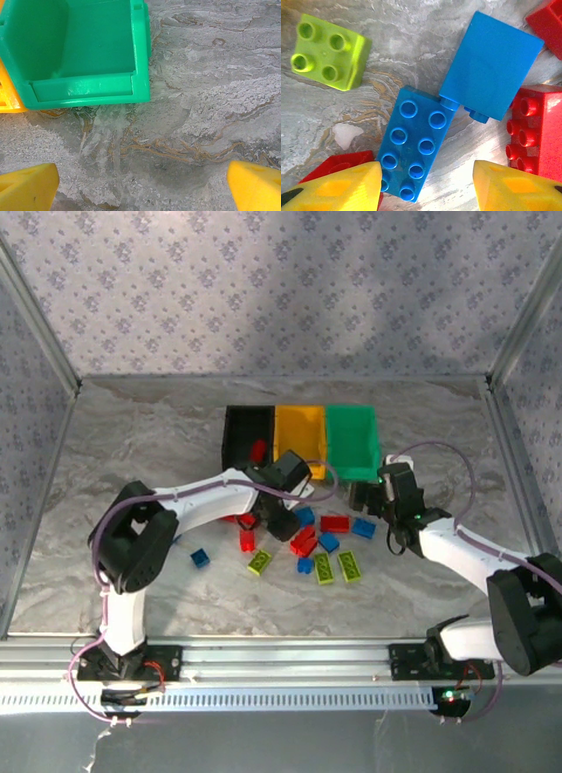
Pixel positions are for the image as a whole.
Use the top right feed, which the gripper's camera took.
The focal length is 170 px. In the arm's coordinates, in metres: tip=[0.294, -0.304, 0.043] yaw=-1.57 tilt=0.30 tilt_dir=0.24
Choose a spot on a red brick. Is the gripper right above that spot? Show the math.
Red brick: at (538, 132)
Spot straight below the gripper: (426, 166)
Offset right in the image ~ 0.054 m
Offset up in the image ~ 0.024 m
Image right, in the arm's axes = (cos(yaw), sin(yaw)) = (cos(-1.57), sin(-1.57)) = (0.001, -1.000)
Image up, in the arm's axes = (-sin(yaw), cos(yaw)) = (1.000, 0.001)
Move = offset right * image right + offset up * image up = 0.054 * (0.001, -1.000) + 0.024 * (1.000, 0.001) = (0.024, -0.054) m
New position = tip + move = (0.294, -0.304) + (0.024, -0.054) = (0.318, -0.358) m
Length of the move = sqrt(0.024**2 + (-0.054)**2) = 0.059 m
Lined up (within 0.02 m)? 0.059 >= 0.02, so no
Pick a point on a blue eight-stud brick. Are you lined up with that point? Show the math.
Blue eight-stud brick: at (413, 145)
Spot straight below the gripper: (426, 166)
Offset right in the image ~ -0.008 m
Offset up in the image ~ 0.013 m
Image right, in the arm's axes = (cos(yaw), sin(yaw)) = (cos(-1.57), sin(-1.57)) = (0.001, -1.000)
Image up, in the arm's axes = (-sin(yaw), cos(yaw)) = (1.000, 0.001)
Move = offset right * image right + offset up * image up = -0.008 * (0.001, -1.000) + 0.013 * (1.000, 0.001) = (0.013, 0.008) m
New position = tip + move = (0.294, -0.304) + (0.013, 0.008) = (0.307, -0.296) m
Length of the move = sqrt(0.013**2 + 0.008**2) = 0.015 m
Lined up (within 0.02 m)? 0.015 < 0.02, so yes
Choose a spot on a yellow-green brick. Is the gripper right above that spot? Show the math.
Yellow-green brick: at (324, 53)
Spot straight below the gripper: (426, 166)
Offset right in the image ~ -0.052 m
Offset up in the image ~ 0.063 m
Image right, in the arm's axes = (cos(yaw), sin(yaw)) = (cos(-1.57), sin(-1.57)) = (0.001, -1.000)
Image up, in the arm's axes = (-sin(yaw), cos(yaw)) = (1.000, 0.001)
Move = offset right * image right + offset up * image up = -0.052 * (0.001, -1.000) + 0.063 * (1.000, 0.001) = (0.063, 0.052) m
New position = tip + move = (0.294, -0.304) + (0.063, 0.052) = (0.357, -0.252) m
Length of the move = sqrt(0.063**2 + 0.052**2) = 0.082 m
Lined up (within 0.02 m)? 0.082 >= 0.02, so no
